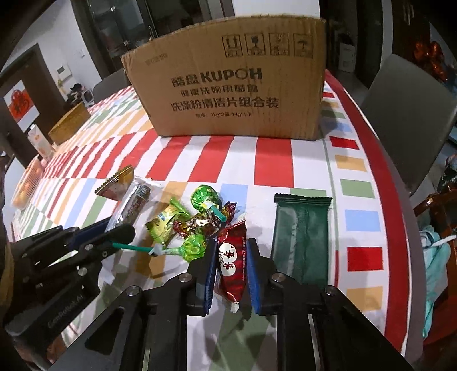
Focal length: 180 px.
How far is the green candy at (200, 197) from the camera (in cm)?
16.1
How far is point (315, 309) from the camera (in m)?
0.061
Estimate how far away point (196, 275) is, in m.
0.081
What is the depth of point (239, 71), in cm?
14.0
